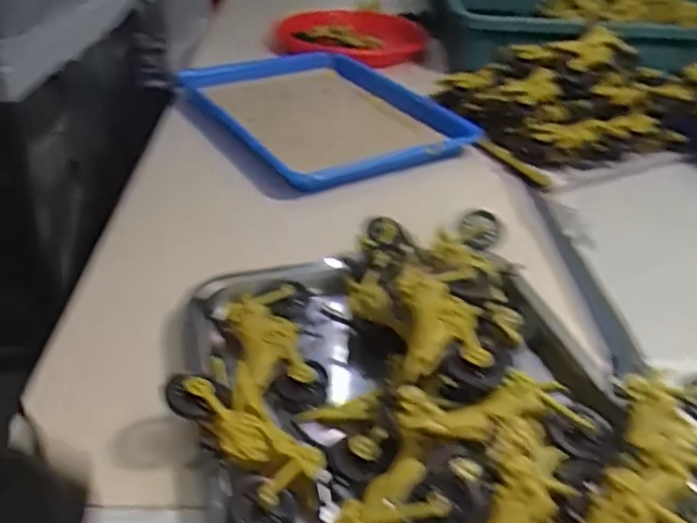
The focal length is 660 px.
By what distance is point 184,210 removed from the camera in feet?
2.223

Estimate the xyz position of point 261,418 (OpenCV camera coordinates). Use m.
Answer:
(-0.050, 0.091, 0.383)

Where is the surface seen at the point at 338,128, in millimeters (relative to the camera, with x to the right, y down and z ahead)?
(-13, -168, 837)

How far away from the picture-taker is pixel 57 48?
45.7 cm

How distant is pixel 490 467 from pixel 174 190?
47.9 centimetres

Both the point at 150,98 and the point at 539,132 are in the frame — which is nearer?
the point at 539,132

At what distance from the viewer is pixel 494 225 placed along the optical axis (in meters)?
0.539

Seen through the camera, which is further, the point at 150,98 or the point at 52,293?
the point at 150,98

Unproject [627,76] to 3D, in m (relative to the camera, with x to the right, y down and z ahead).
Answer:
(0.343, -0.227, 0.813)

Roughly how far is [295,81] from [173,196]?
28.3cm

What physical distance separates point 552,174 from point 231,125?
348mm

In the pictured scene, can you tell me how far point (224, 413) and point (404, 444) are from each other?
0.104 metres

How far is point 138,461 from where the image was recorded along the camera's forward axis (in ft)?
1.263

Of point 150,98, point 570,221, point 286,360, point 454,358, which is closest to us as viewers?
point 454,358

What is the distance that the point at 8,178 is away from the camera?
46.4 centimetres

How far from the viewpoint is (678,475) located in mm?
329

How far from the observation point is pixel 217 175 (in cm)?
73.0

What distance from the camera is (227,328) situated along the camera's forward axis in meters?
0.470

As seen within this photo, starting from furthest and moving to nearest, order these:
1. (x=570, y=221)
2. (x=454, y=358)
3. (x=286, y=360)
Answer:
(x=570, y=221)
(x=286, y=360)
(x=454, y=358)

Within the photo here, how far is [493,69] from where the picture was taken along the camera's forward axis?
791 mm

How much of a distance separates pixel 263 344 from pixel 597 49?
1.867 feet

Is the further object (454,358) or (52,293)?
(52,293)

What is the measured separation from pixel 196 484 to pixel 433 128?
1.884ft
